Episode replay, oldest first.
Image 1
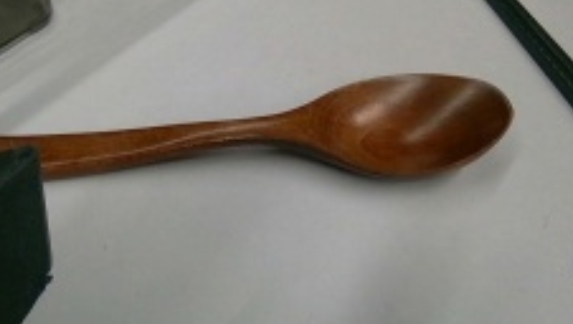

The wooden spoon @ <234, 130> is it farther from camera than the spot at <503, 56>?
No.
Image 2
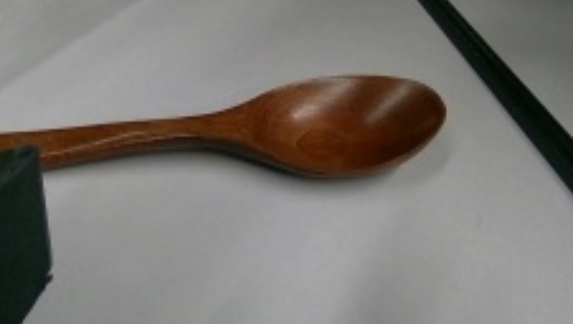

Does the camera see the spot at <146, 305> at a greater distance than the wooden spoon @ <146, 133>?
No.
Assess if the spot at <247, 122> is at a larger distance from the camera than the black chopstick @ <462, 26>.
No.
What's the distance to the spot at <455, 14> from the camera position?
Approximately 0.251 m.
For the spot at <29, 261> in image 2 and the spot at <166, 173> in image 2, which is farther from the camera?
The spot at <166, 173> in image 2.
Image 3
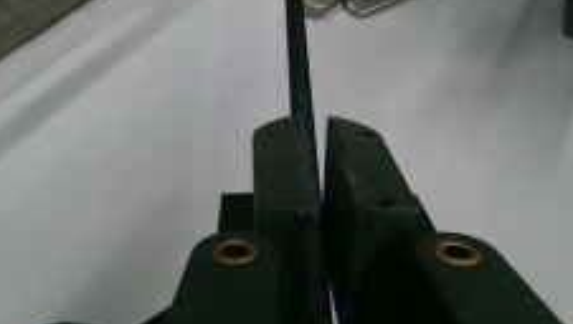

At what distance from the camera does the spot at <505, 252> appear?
Approximately 0.194 m.
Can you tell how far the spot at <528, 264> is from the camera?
Approximately 0.193 m.
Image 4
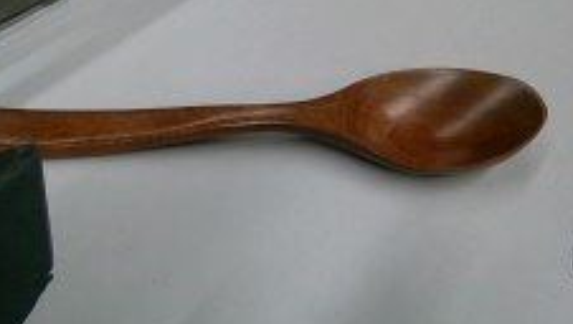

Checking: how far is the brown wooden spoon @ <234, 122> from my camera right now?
Approximately 0.163 m.
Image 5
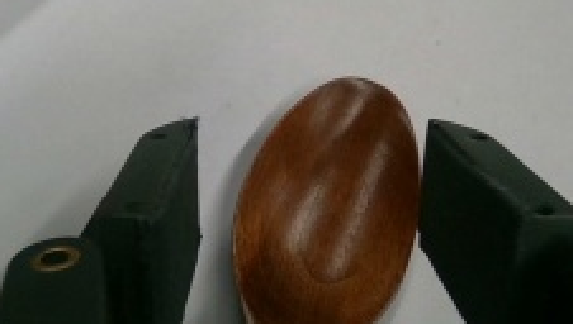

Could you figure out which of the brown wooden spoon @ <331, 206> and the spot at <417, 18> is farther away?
The spot at <417, 18>.
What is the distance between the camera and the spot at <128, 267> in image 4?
Approximately 0.142 m.
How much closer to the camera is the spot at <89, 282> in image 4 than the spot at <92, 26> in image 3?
0.075 m.
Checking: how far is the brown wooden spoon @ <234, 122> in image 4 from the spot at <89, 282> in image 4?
Approximately 0.059 m.
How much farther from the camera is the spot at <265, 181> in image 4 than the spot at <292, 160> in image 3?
0.077 m.
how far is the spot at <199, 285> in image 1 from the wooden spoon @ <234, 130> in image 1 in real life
Approximately 0.048 m.
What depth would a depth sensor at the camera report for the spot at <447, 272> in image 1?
Approximately 0.165 m.
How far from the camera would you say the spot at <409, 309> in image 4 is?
Approximately 0.148 m.
